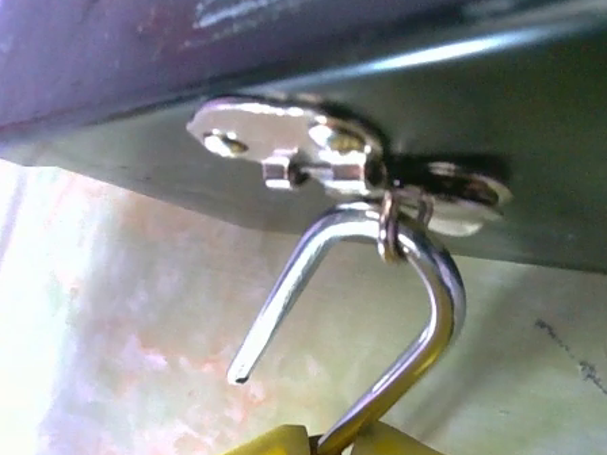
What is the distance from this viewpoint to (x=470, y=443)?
107 mm

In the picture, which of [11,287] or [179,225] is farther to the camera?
[11,287]

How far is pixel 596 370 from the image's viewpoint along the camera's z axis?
0.307ft

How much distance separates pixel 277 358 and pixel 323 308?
22 mm

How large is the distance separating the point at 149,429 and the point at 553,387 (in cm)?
14.9

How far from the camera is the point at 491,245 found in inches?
3.92

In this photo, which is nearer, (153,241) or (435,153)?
(435,153)

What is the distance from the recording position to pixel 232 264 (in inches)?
7.18

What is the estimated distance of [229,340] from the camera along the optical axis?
0.173 m

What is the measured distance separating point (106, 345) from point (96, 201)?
88 millimetres

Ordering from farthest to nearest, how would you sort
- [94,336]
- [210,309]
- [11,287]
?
[11,287]
[94,336]
[210,309]

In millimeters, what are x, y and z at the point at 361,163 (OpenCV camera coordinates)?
(6, -7, 58)

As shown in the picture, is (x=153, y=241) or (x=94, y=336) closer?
(x=153, y=241)

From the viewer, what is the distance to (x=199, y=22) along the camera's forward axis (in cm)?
5.7

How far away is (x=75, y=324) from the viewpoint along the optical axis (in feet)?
0.879

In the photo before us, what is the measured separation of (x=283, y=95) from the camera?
5.1 centimetres

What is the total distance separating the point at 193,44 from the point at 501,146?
3.4 cm

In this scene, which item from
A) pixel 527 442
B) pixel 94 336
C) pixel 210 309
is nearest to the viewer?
pixel 527 442

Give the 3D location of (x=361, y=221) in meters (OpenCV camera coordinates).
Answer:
(0.007, -0.001, 0.064)

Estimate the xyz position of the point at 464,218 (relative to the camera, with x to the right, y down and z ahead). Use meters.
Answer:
(0.020, -0.001, 0.066)

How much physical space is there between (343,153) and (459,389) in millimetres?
74

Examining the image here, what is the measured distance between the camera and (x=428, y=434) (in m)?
0.114

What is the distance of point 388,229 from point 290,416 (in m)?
0.099
